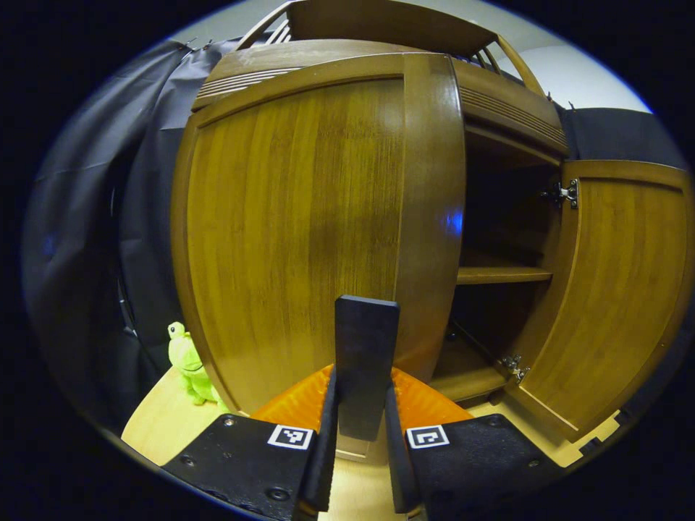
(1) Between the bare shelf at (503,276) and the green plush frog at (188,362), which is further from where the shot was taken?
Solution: green plush frog
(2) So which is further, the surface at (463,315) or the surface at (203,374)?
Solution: surface at (463,315)
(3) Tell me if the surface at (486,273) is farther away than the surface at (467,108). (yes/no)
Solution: yes
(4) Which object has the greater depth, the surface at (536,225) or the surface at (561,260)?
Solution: surface at (536,225)
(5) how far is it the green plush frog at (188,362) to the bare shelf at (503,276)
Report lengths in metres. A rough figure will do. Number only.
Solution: 0.55
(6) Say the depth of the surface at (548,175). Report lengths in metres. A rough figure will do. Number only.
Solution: 0.25
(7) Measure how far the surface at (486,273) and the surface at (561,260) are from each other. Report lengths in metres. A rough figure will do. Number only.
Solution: 0.15
